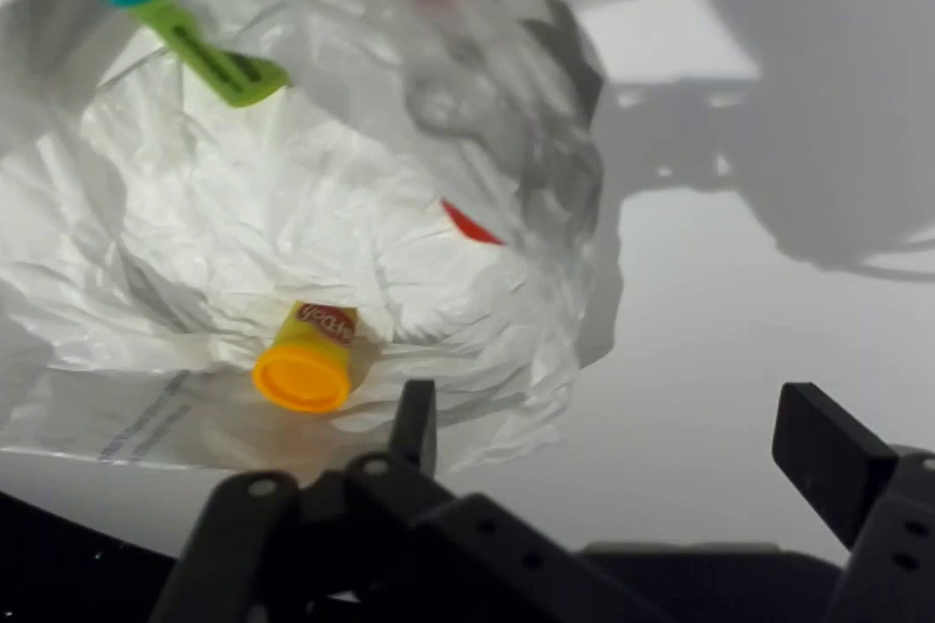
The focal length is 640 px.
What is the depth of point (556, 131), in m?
0.231
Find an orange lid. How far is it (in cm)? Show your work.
Position in the image: (301, 380)
Opposite edges: (255, 364), (348, 397)
Apparent size = √((348 − 255)² + (397 − 364)²) = 99 px
Actual size ≈ 5.2 cm
Distance = focal length × actual size / apparent size = 640 × 5.2 / 99 = 33.6 cm
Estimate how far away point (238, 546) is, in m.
0.093
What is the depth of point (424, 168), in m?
0.237
